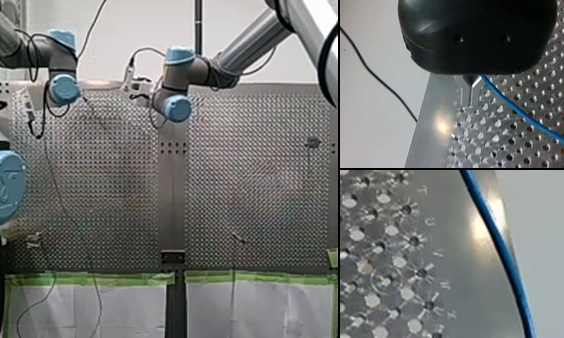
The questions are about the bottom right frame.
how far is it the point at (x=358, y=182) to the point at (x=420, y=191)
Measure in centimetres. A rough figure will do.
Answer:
The point at (x=420, y=191) lies at a distance from the point at (x=358, y=182) of about 4cm.
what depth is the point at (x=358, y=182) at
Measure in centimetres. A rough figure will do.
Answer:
The range from the camera to the point at (x=358, y=182) is 33cm.
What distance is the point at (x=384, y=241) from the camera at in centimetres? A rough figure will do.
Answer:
The z-distance from the camera to the point at (x=384, y=241) is 33cm.
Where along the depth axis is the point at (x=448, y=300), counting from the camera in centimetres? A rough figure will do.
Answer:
The point at (x=448, y=300) is at a depth of 32cm.
